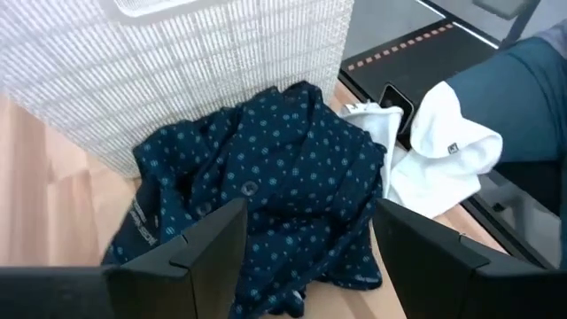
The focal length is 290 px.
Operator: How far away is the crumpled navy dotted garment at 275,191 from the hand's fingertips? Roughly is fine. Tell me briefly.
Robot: Close to 0.09 m.
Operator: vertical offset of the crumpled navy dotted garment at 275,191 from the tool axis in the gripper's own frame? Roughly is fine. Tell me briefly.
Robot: Go 0.03 m down.
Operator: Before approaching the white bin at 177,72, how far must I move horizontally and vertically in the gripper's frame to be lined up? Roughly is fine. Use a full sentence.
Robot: It's 0.10 m left and 0.04 m up in the gripper's frame.
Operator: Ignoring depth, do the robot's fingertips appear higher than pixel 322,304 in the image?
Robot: Yes.
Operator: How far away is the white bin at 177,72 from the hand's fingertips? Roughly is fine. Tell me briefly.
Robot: Close to 0.18 m.
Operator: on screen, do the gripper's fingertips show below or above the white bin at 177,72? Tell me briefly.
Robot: In the camera image, the gripper's fingertips are below the white bin at 177,72.
